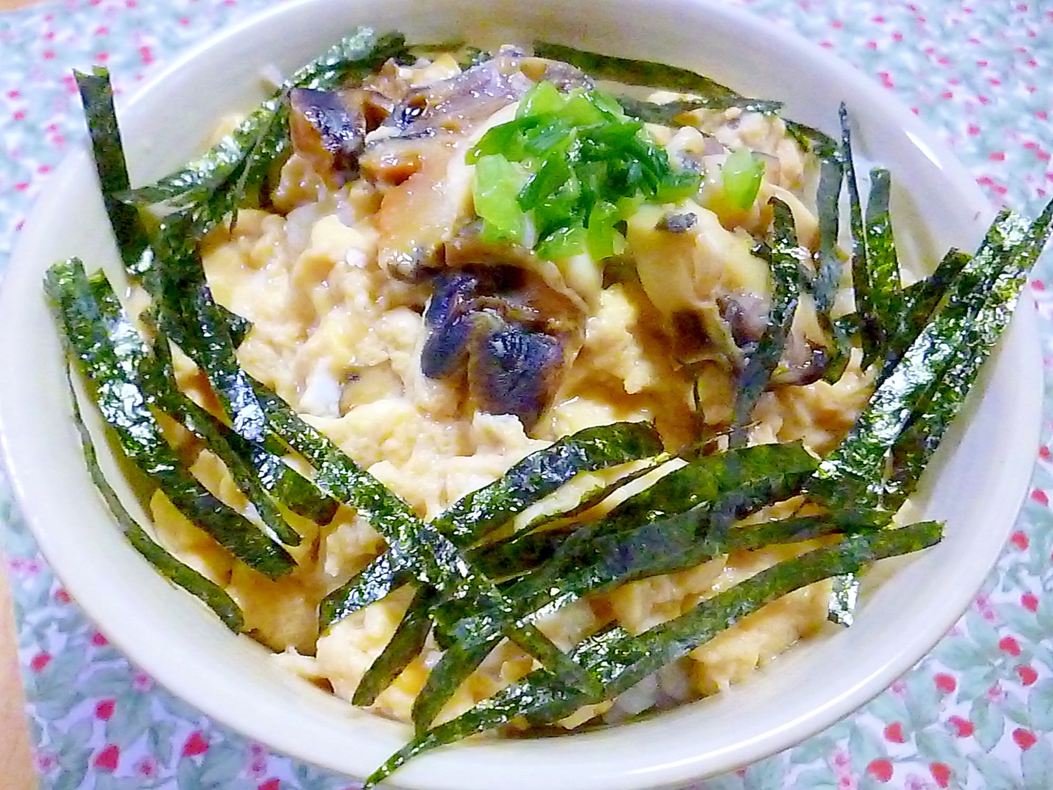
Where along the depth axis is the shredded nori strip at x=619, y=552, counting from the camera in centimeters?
22.6

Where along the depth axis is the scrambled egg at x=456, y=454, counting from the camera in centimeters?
24.3

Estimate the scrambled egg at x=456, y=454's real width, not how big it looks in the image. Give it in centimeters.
11.3

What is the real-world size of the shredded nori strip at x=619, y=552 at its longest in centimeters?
6.6

